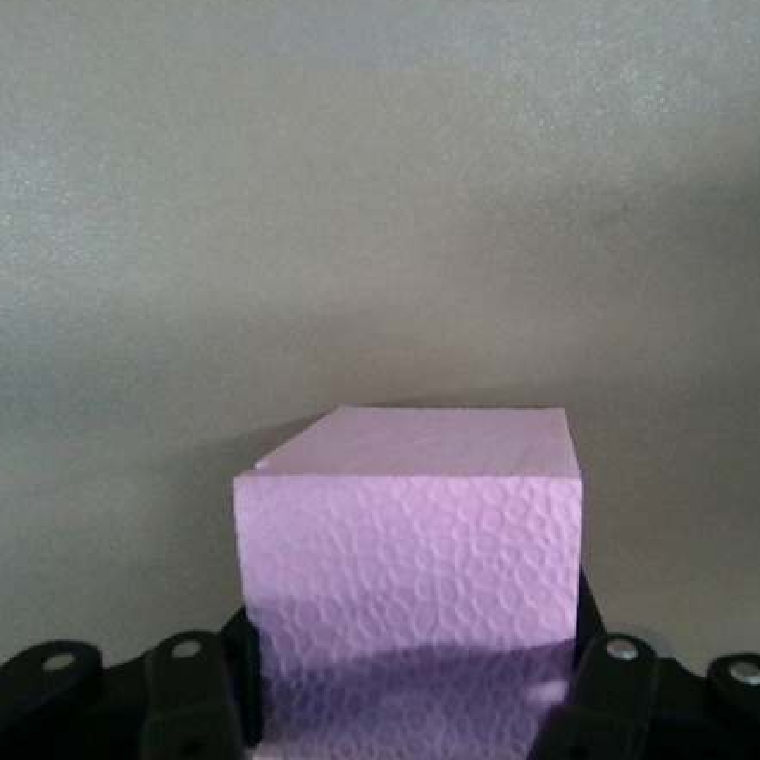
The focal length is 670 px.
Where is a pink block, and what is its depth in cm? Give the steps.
Location: (409, 536)
Edges: (243, 584), (576, 584)
Apparent span = 576 - 243 = 333 px
Physical span ≈ 5.8 cm
Depth = focal length · physical span / apparent span = 670 · 5.8 / 333 = 11.7 cm
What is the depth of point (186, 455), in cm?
17.0
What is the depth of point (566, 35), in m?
0.160
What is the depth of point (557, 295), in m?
0.172
